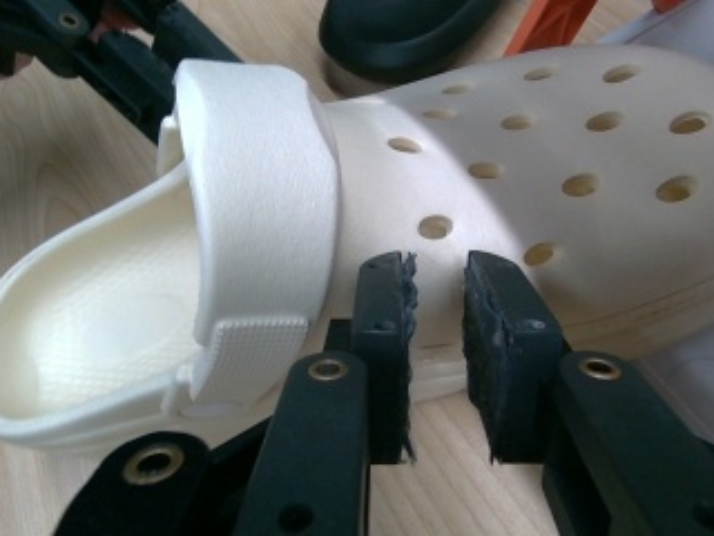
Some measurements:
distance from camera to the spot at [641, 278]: 10 cm.
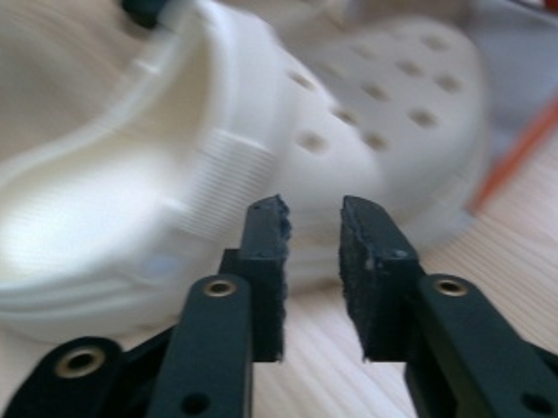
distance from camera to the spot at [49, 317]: 17 cm.
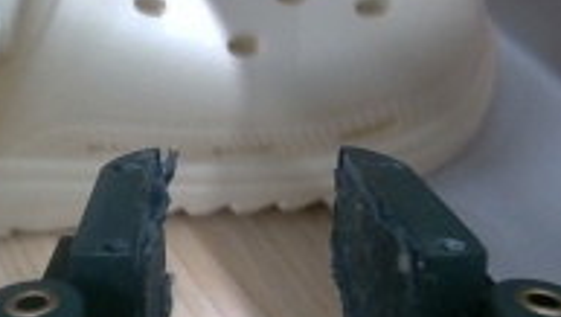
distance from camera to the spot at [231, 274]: 21 cm.
